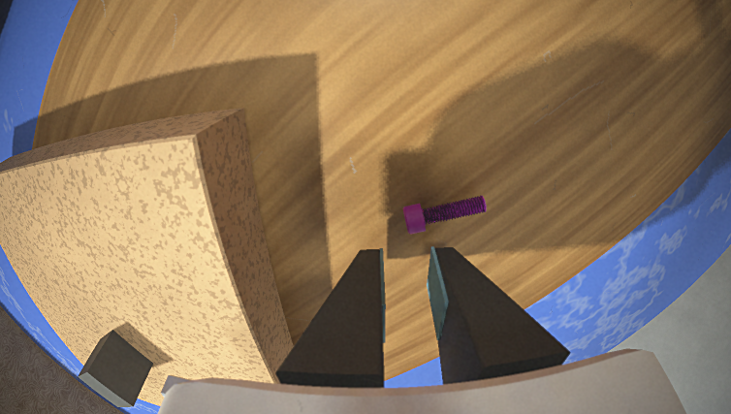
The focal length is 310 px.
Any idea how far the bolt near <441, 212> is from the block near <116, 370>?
The distance is about 0.153 m.
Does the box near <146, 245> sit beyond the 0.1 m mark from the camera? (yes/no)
no
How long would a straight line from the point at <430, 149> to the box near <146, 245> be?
Looks like 0.092 m.
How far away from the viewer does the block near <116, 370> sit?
Depth: 0.090 m.
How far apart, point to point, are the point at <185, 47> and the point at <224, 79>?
0.018 m or so.
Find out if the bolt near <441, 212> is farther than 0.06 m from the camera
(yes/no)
yes
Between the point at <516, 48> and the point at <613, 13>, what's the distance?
Looks like 0.044 m.
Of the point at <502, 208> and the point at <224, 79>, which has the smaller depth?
The point at <224, 79> is nearer.
